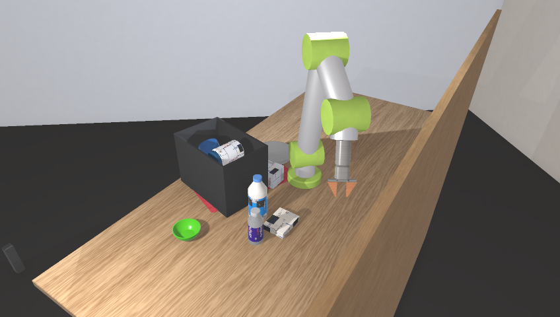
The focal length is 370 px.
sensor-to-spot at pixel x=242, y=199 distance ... 1.3 m
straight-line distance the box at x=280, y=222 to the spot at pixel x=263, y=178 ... 0.2 m
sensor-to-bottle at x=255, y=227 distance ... 1.2 m
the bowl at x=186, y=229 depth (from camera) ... 1.3 m
